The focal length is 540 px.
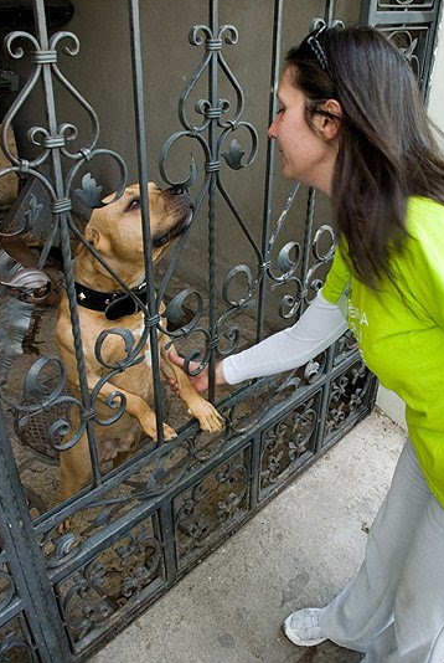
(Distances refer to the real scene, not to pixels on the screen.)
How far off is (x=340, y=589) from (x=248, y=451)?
0.66 metres

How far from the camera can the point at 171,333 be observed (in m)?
1.74

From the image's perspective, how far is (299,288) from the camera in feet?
7.48

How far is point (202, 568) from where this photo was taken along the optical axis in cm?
231

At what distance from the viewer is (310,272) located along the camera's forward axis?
2.24 metres

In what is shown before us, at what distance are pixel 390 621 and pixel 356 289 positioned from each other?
1182 mm

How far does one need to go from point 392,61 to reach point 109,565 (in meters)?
2.16

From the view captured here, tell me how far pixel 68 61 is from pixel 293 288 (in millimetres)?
3015

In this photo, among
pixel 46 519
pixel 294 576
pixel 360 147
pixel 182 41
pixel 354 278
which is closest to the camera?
pixel 360 147

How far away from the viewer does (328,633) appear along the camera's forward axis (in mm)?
1950

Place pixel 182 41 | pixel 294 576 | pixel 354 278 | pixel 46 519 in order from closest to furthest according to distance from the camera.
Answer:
pixel 354 278, pixel 46 519, pixel 294 576, pixel 182 41

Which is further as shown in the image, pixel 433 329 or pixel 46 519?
pixel 46 519

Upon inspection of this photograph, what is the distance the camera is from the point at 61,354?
6.32ft

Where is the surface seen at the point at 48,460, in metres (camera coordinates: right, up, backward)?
(-0.90, -0.67, -2.84)

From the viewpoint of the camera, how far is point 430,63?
2338 millimetres

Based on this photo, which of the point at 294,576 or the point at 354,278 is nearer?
the point at 354,278

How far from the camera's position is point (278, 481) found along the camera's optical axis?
2.64 m

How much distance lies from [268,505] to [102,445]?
0.84m

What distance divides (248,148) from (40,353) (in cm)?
202

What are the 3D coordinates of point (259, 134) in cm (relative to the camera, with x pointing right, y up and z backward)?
(24, 126, -347)

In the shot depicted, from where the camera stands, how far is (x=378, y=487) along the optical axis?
268 centimetres

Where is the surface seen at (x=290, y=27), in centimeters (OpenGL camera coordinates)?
(38, 166, -296)
